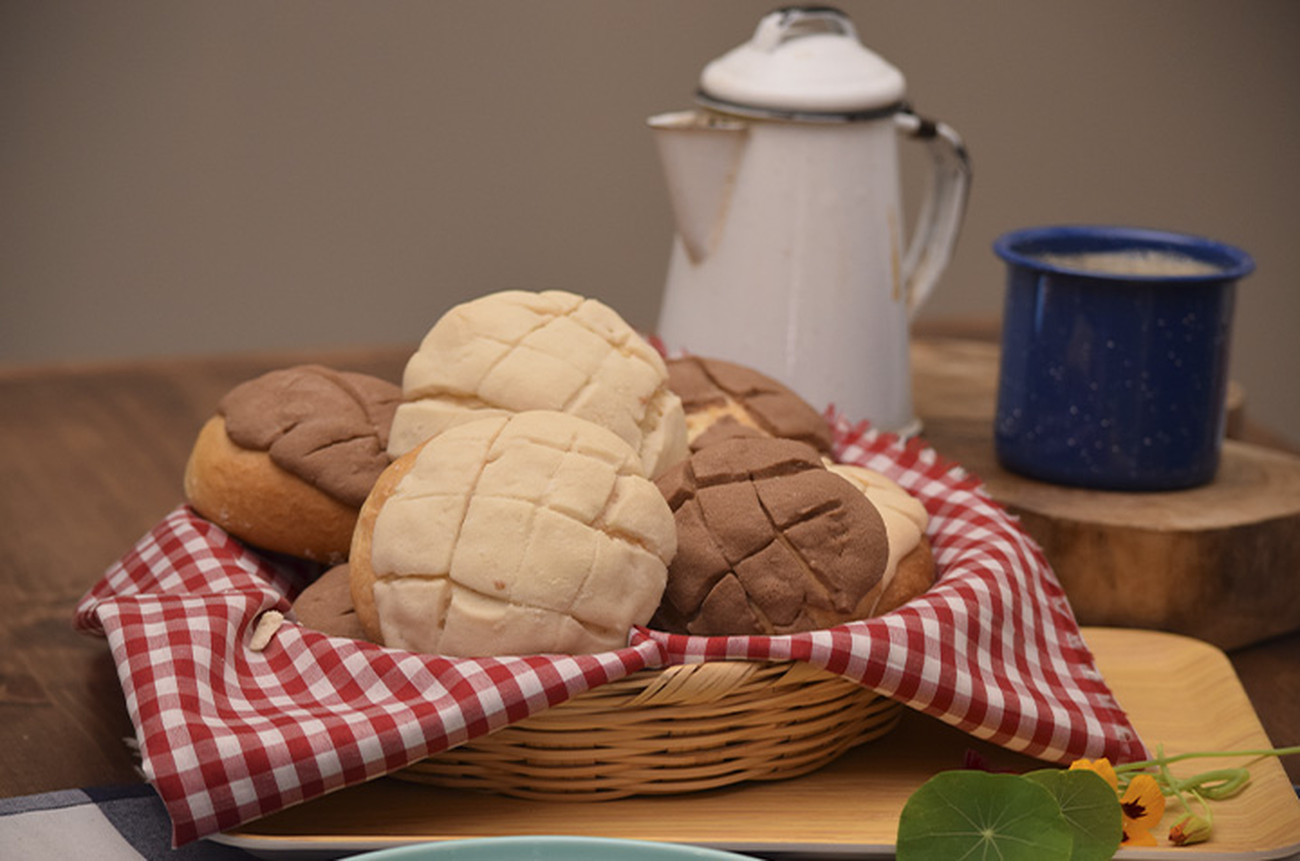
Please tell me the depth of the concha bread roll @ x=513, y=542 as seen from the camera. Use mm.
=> Roughly 702 mm.
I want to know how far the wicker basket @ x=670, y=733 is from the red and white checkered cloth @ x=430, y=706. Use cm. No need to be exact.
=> Roughly 8 cm.
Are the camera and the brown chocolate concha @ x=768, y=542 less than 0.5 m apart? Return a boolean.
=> False
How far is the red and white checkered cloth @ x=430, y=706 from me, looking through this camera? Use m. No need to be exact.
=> Roughly 0.69 m.
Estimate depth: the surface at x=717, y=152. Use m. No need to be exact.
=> Roughly 0.98 m.
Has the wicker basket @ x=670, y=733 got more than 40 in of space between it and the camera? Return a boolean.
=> False
